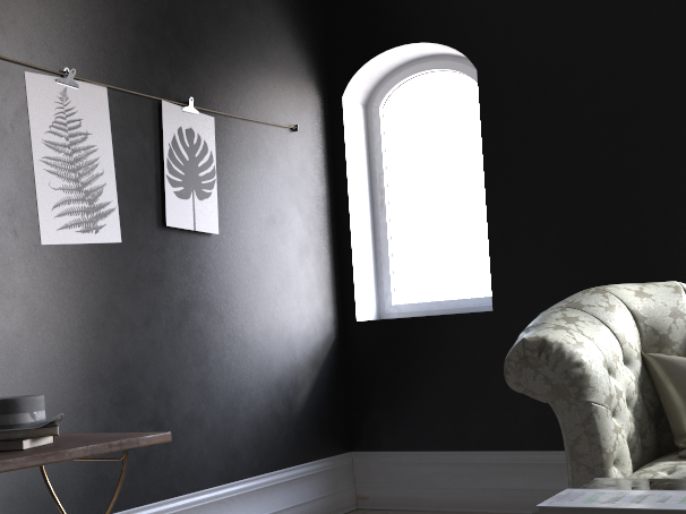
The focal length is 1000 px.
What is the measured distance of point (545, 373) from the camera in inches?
141

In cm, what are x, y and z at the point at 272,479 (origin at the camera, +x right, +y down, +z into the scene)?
(-36, 112, 500)

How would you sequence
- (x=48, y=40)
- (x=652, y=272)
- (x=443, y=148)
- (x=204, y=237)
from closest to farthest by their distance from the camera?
1. (x=48, y=40)
2. (x=204, y=237)
3. (x=652, y=272)
4. (x=443, y=148)

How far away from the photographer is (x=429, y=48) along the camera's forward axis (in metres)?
5.83

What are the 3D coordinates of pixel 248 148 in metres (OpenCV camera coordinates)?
(-0.48, -0.55, 5.15)

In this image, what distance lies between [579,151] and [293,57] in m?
1.64

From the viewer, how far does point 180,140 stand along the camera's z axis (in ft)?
15.1

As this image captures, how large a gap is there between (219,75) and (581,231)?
200 cm

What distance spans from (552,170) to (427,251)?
1.00 meters

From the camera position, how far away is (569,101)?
5.30m

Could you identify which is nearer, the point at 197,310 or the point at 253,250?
the point at 197,310

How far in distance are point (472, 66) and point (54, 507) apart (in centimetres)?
350

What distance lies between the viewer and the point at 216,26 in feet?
16.4

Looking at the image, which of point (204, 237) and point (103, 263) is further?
point (204, 237)

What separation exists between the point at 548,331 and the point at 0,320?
6.54 ft

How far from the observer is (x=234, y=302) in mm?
4900

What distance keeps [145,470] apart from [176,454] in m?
0.22

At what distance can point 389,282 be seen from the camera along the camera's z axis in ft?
19.9

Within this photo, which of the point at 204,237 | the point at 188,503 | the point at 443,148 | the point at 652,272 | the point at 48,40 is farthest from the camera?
the point at 443,148

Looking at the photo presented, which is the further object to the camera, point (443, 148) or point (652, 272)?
point (443, 148)

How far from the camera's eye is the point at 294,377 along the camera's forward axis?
210 inches

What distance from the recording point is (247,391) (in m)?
4.91

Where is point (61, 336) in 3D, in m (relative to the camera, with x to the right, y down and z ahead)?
(-1.09, 0.31, 3.83)
